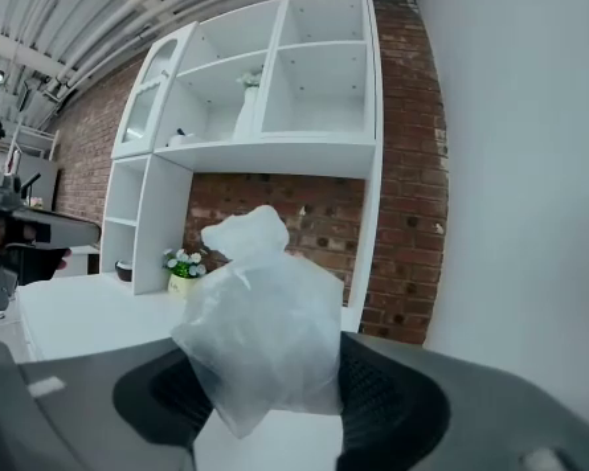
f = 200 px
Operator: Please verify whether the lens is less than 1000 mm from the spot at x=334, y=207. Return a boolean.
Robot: True
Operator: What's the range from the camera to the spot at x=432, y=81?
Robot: ~627 mm.
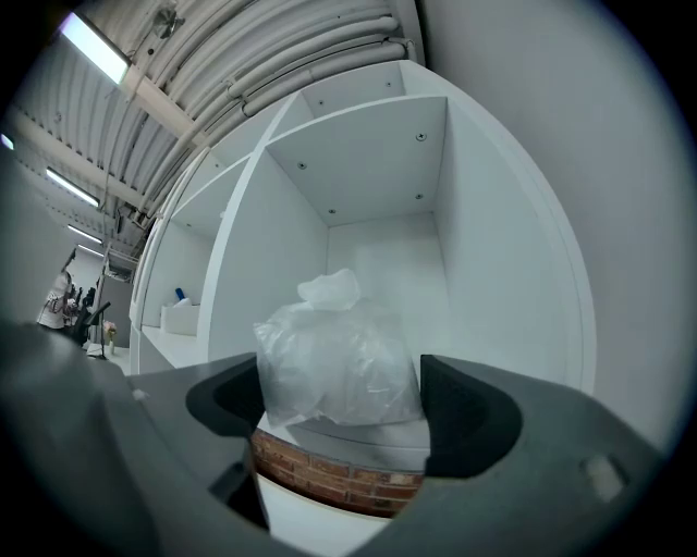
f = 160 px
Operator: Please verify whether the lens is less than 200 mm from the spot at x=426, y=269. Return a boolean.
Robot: False
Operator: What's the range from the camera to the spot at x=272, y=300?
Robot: ~205 mm.
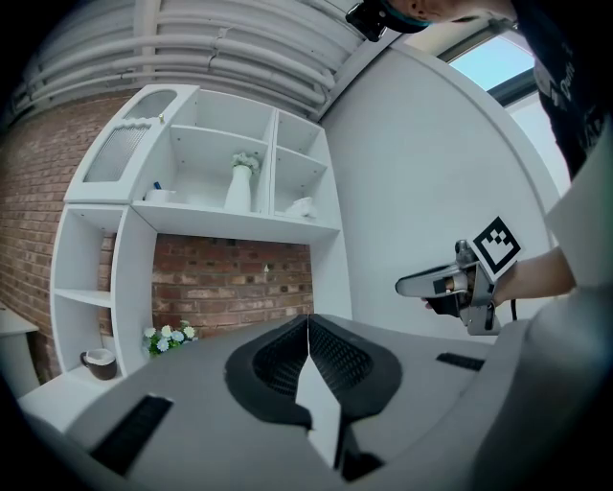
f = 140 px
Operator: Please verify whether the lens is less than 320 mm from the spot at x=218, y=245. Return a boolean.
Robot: False
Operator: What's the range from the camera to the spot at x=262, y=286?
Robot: ~660 mm.
